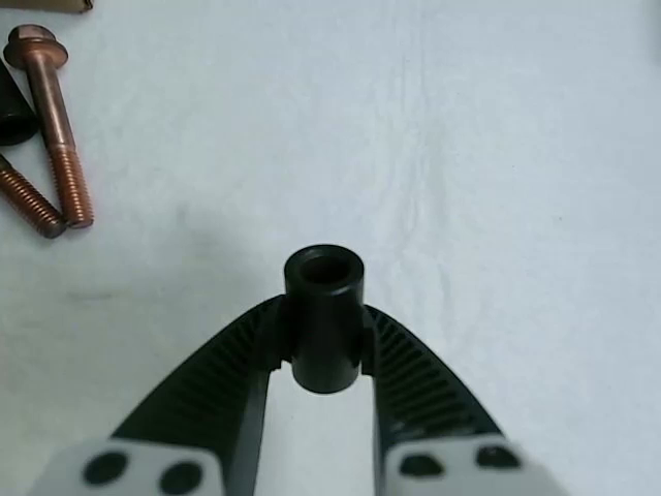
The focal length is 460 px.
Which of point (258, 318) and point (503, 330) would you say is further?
point (503, 330)

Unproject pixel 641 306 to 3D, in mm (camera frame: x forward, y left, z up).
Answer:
(188, -122, -23)

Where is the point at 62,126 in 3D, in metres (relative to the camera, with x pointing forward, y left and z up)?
(0.167, 0.099, 0.043)

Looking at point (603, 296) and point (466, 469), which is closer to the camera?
point (466, 469)

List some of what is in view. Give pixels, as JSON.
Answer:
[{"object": "black sleeve", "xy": [13, 110]}]

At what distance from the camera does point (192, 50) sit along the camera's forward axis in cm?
19.0

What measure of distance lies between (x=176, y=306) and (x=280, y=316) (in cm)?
6.3

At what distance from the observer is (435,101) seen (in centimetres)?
19.7

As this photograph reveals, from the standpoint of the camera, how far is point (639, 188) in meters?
0.199

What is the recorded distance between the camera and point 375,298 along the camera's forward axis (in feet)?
0.582

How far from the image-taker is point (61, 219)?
6.49 inches

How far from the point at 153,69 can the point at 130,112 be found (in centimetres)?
2.0

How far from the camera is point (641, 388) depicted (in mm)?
181

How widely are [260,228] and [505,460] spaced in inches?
4.91

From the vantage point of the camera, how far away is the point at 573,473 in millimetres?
172

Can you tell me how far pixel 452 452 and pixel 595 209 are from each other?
15.4 cm

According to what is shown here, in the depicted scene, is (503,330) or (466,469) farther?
(503,330)

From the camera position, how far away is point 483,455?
7.7cm
